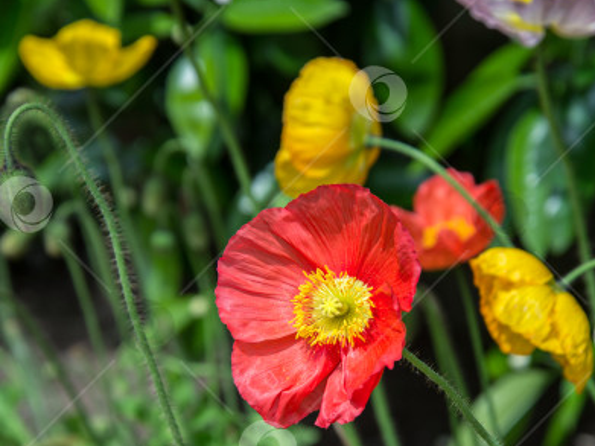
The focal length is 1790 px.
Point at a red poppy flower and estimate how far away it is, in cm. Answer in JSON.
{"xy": [317, 303], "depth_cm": 47.5}
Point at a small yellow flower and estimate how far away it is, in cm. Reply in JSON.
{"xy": [533, 311], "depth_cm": 49.6}
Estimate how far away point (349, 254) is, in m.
0.470
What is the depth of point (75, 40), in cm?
73.7
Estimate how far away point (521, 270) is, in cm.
50.1
